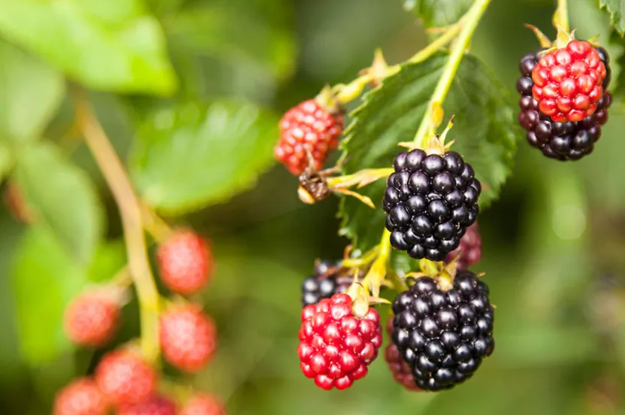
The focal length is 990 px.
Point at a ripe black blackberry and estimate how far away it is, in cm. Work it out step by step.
Location: (443, 330)
Edge pixels: (430, 389), (458, 271)
Size in pixels = √((458 - 430)² + (389 - 271)²) = 121 px
Actual size ≈ 2.0 cm
Distance = focal length · actual size / size in pixels = 990 · 2.0 / 121 = 16.4 cm
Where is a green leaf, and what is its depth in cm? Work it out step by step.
Location: (403, 121)
Edge pixels: (339, 213), (502, 88)
Size in pixels = √((502 - 339)² + (213 - 88)²) = 205 px
Actual size ≈ 3.7 cm
Distance = focal length · actual size / size in pixels = 990 · 3.7 / 205 = 17.9 cm
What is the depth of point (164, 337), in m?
0.25
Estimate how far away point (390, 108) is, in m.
0.18
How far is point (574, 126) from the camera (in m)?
0.17
